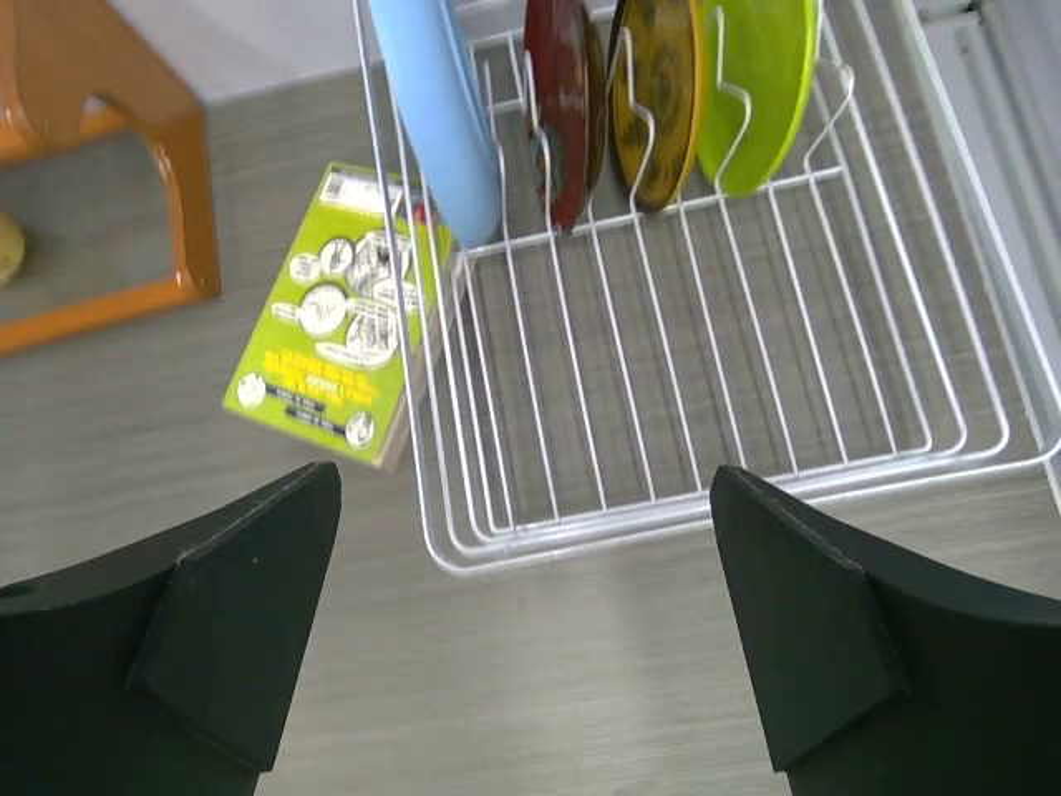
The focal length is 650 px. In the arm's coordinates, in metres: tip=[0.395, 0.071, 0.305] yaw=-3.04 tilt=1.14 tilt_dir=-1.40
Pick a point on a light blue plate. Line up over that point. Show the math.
Light blue plate: pixel (418, 32)
Going straight down, the gripper lands at: (598, 535)
Gap right in the picture ≈ -0.061 m
Gap up in the picture ≈ 0.208 m
Picture right, in the arm's axes = (cos(yaw), sin(yaw)) = (cos(-3.04), sin(-3.04)) = (-0.995, -0.101)
Picture up, in the arm's axes = (-sin(yaw), cos(yaw)) = (0.101, -0.995)
Move = gap right × picture right + gap up × picture up = -0.061 × (-0.995, -0.101) + 0.208 × (0.101, -0.995) = (0.082, -0.201) m
Target = tip + move = (0.395, 0.071) + (0.082, -0.201) = (0.477, -0.130) m
Distance to move = √(0.082² + (-0.201)²) = 0.217 m
Lined up already (within 0.02 m)? 0.217 ≥ 0.02, so no
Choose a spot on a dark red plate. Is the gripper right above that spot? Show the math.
Dark red plate: pixel (554, 33)
Going straight down, the gripper lands at: (598, 535)
Gap right in the picture ≈ -0.011 m
Gap up in the picture ≈ 0.278 m
Picture right, in the arm's axes = (cos(yaw), sin(yaw)) = (cos(-3.04), sin(-3.04)) = (-0.995, -0.101)
Picture up, in the arm's axes = (-sin(yaw), cos(yaw)) = (0.101, -0.995)
Move = gap right × picture right + gap up × picture up = -0.011 × (-0.995, -0.101) + 0.278 × (0.101, -0.995) = (0.039, -0.275) m
Target = tip + move = (0.395, 0.071) + (0.039, -0.275) = (0.434, -0.204) m
Distance to move = √(0.039² + (-0.275)²) = 0.278 m
Lined up (within 0.02 m)? 0.278 ≥ 0.02, so no
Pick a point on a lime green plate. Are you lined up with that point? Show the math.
Lime green plate: pixel (771, 33)
Going straight down, the gripper lands at: (598, 535)
Gap right in the picture ≈ 0.112 m
Gap up in the picture ≈ 0.274 m
Picture right, in the arm's axes = (cos(yaw), sin(yaw)) = (cos(-3.04), sin(-3.04)) = (-0.995, -0.101)
Picture up, in the arm's axes = (-sin(yaw), cos(yaw)) = (0.101, -0.995)
Move = gap right × picture right + gap up × picture up = 0.112 × (-0.995, -0.101) + 0.274 × (0.101, -0.995) = (-0.084, -0.284) m
Target = tip + move = (0.395, 0.071) + (-0.084, -0.284) = (0.311, -0.213) m
Distance to move = √((-0.084)² + (-0.284)²) = 0.296 m
Lined up (within 0.02 m)? 0.296 ≥ 0.02, so no
